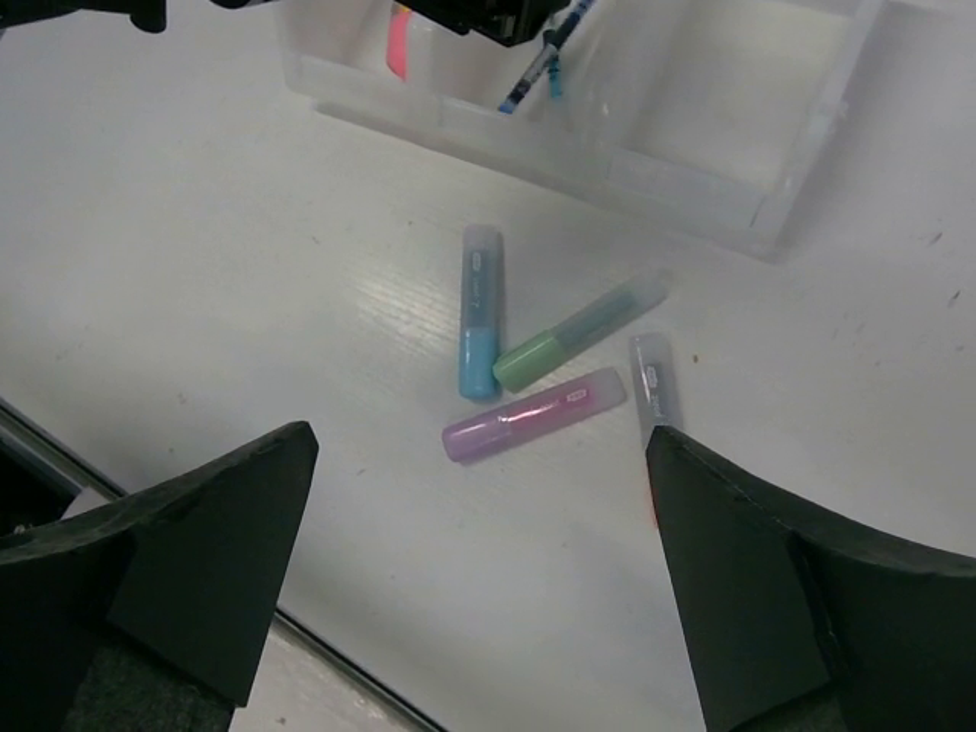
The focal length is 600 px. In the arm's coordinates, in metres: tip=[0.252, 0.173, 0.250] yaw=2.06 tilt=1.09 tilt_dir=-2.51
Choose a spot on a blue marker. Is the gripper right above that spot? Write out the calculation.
Blue marker: pixel (482, 240)
Going straight down, the gripper lands at: (595, 464)
Offset right in the image ≈ -0.070 m
Offset up in the image ≈ 0.149 m
Image right, in the arm's axes = (cos(yaw), sin(yaw)) = (cos(2.06), sin(2.06)) = (-0.470, 0.883)
Image up, in the arm's axes = (-sin(yaw), cos(yaw)) = (-0.883, -0.470)
Move = offset right × image right + offset up × image up = -0.070 × (-0.470, 0.883) + 0.149 × (-0.883, -0.470) = (-0.099, -0.132) m
New position = tip + move = (0.252, 0.173) + (-0.099, -0.132) = (0.153, 0.041) m
Length of the move = √((-0.099)² + (-0.132)²) = 0.165 m
Lined up (within 0.02 m)? 0.165 ≥ 0.02, so no
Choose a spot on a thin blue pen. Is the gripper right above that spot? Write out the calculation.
Thin blue pen: pixel (565, 31)
Going straight down, the gripper lands at: (595, 464)
Offset right in the image ≈ -0.009 m
Offset up in the image ≈ 0.295 m
Image right, in the arm's axes = (cos(yaw), sin(yaw)) = (cos(2.06), sin(2.06)) = (-0.470, 0.883)
Image up, in the arm's axes = (-sin(yaw), cos(yaw)) = (-0.883, -0.470)
Move = offset right × image right + offset up × image up = -0.009 × (-0.470, 0.883) + 0.295 × (-0.883, -0.470) = (-0.256, -0.147) m
New position = tip + move = (0.252, 0.173) + (-0.256, -0.147) = (-0.004, 0.026) m
Length of the move = √((-0.256)² + (-0.147)²) = 0.295 m
Lined up (within 0.02 m)? 0.295 ≥ 0.02, so no
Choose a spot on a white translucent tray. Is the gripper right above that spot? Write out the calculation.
White translucent tray: pixel (693, 122)
Going straight down, the gripper lands at: (595, 464)
Offset right in the image ≈ 0.072 m
Offset up in the image ≈ 0.220 m
Image right, in the arm's axes = (cos(yaw), sin(yaw)) = (cos(2.06), sin(2.06)) = (-0.470, 0.883)
Image up, in the arm's axes = (-sin(yaw), cos(yaw)) = (-0.883, -0.470)
Move = offset right × image right + offset up × image up = 0.072 × (-0.470, 0.883) + 0.220 × (-0.883, -0.470) = (-0.228, -0.040) m
New position = tip + move = (0.252, 0.173) + (-0.228, -0.040) = (0.024, 0.133) m
Length of the move = √((-0.228)² + (-0.040)²) = 0.231 m
Lined up (within 0.02 m)? 0.231 ≥ 0.02, so no
